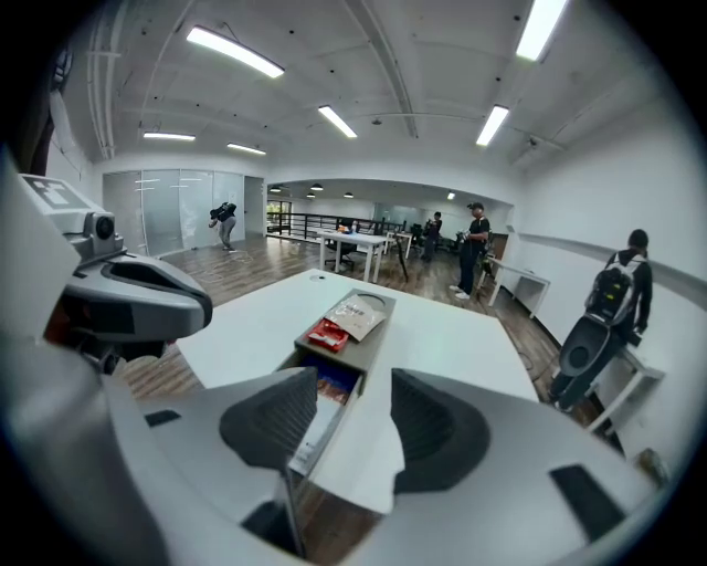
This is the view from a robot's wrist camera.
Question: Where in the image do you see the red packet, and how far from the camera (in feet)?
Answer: 326,336, 0.8 feet

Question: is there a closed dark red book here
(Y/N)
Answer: N

